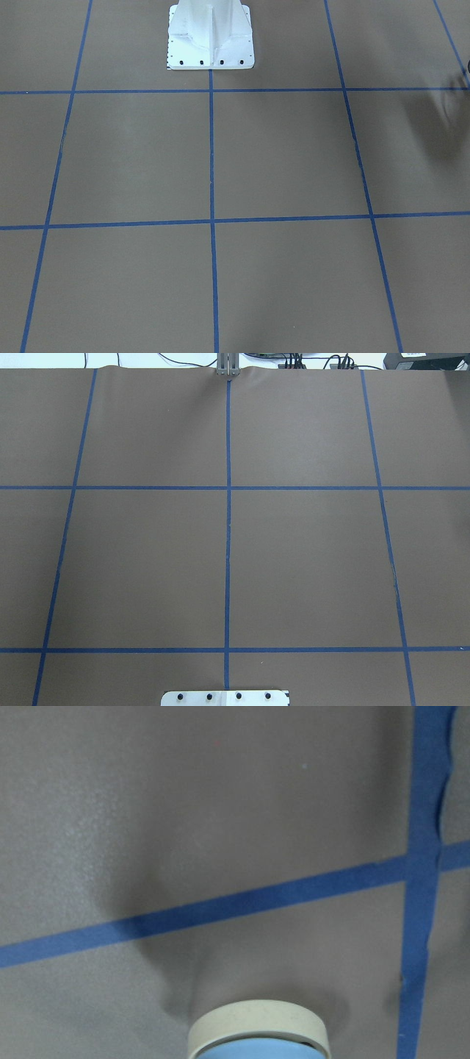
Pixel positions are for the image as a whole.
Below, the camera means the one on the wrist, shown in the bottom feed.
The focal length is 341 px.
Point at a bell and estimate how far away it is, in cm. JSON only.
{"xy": [258, 1029], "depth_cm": 13.9}
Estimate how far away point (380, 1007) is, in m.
0.165
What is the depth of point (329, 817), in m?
0.103
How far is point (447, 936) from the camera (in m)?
0.137
